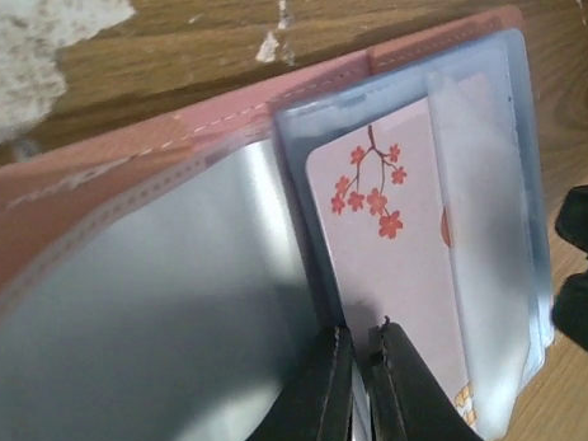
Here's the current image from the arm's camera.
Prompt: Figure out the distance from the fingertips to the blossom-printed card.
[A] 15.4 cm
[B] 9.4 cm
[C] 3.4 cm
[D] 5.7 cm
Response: C

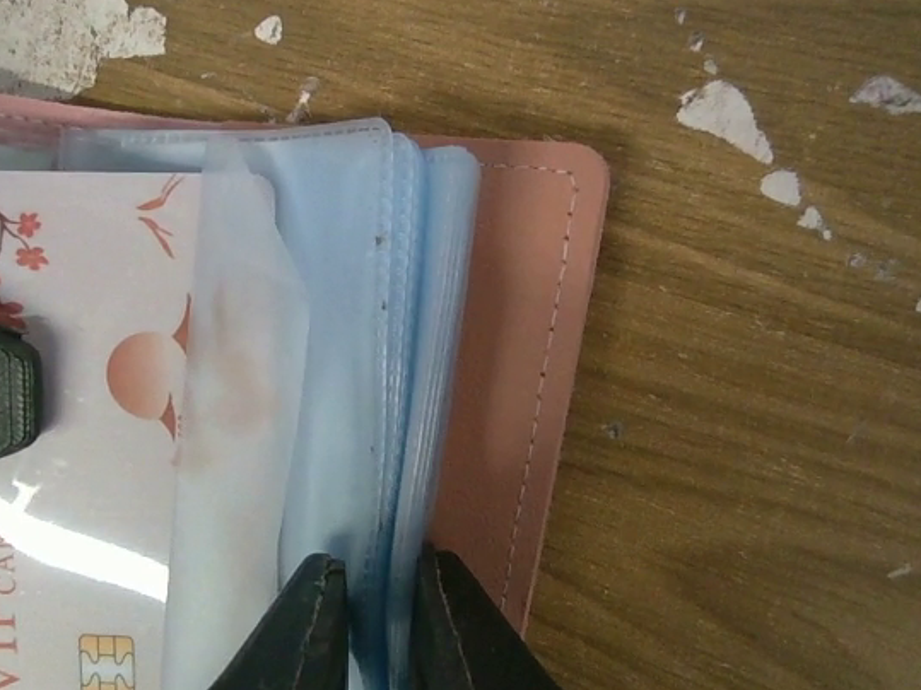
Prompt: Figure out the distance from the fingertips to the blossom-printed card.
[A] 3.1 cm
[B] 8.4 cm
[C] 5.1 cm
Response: C

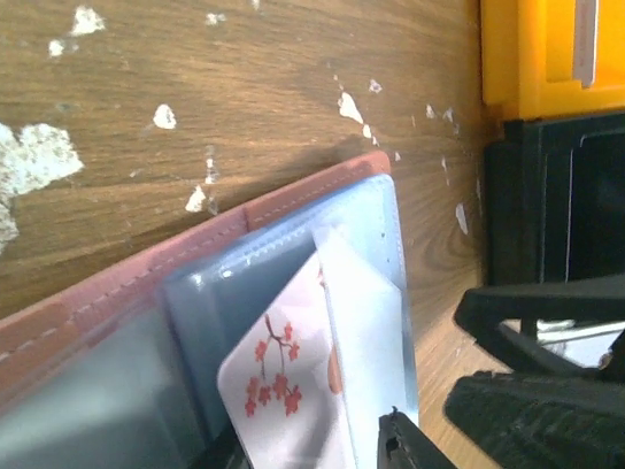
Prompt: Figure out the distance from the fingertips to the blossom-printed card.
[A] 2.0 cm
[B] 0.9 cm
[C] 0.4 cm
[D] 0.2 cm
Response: A

